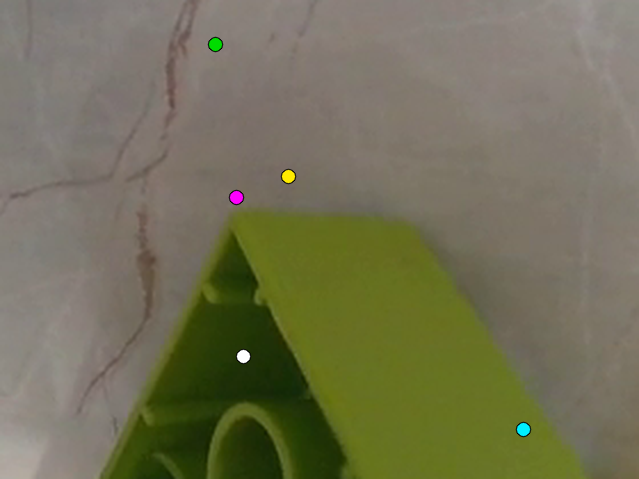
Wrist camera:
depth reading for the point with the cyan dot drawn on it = 7 centimeters
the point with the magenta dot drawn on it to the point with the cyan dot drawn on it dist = 3 centimeters
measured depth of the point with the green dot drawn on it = 8 centimeters
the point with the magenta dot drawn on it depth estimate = 8 centimeters
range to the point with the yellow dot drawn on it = 8 centimeters
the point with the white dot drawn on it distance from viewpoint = 8 centimeters
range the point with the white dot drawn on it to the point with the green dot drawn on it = 3 centimeters
